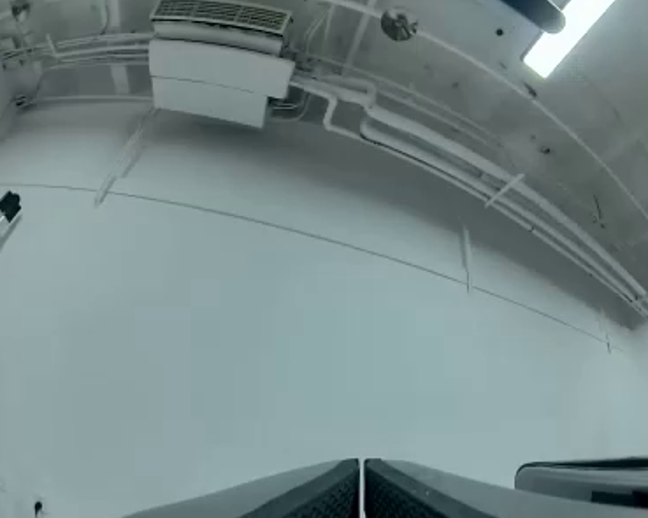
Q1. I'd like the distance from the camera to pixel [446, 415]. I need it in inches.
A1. 47.2

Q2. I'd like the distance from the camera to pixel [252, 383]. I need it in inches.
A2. 43.4

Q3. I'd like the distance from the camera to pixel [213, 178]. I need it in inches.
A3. 68.5

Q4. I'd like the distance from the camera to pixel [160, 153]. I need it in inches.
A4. 70.1

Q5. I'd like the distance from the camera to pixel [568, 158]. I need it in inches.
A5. 84.7

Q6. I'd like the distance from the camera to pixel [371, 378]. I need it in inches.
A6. 48.7

